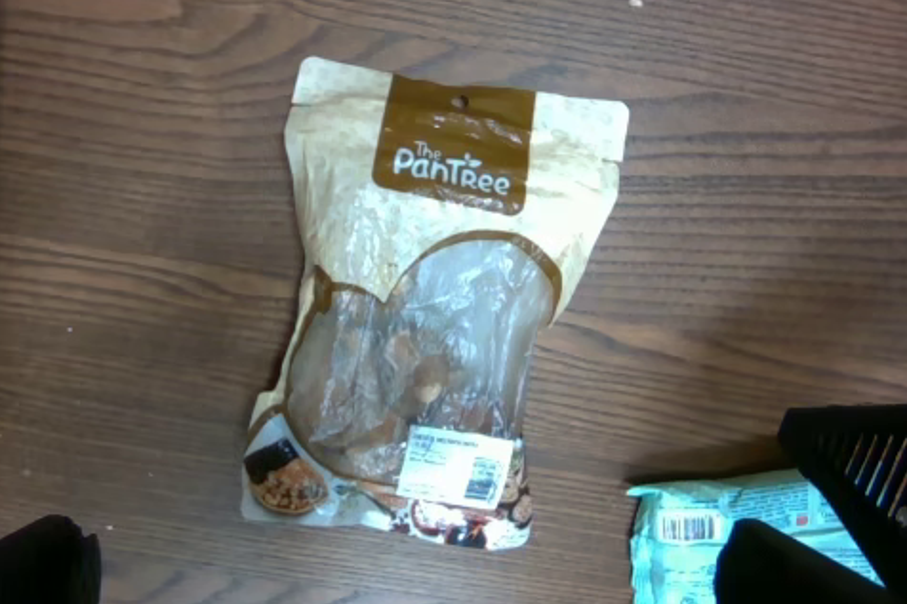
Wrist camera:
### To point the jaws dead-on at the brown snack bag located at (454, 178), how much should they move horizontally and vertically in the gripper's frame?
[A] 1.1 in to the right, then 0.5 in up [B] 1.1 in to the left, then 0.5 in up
A

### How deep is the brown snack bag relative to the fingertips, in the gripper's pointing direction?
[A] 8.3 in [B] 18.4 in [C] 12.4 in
A

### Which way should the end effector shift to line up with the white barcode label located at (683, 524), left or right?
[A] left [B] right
B

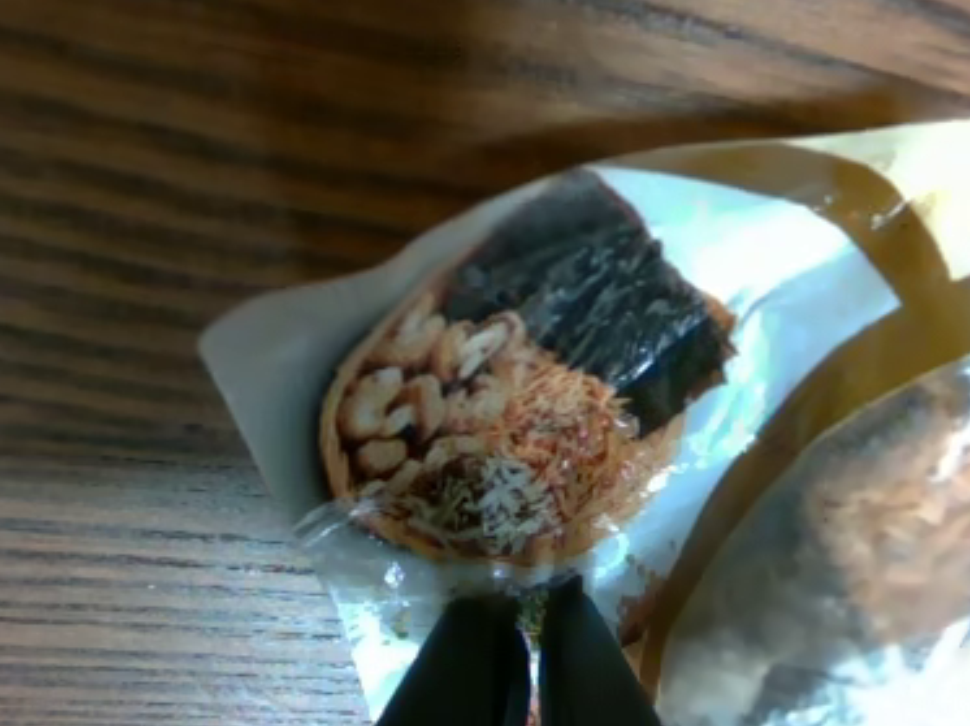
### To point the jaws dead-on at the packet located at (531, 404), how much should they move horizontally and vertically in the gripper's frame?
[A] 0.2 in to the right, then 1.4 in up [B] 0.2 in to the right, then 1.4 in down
A

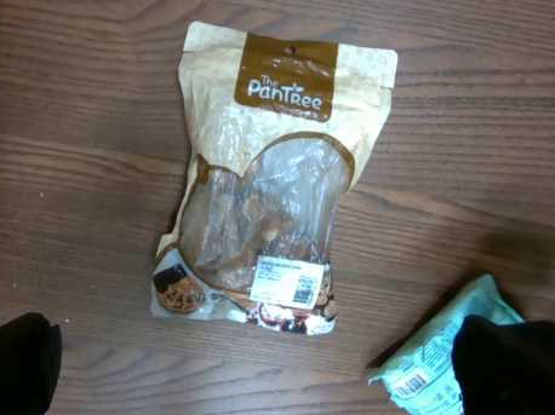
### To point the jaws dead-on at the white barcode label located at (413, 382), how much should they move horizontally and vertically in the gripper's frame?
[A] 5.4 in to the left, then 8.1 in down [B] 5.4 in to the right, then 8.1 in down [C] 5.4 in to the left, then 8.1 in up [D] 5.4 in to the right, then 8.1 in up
B

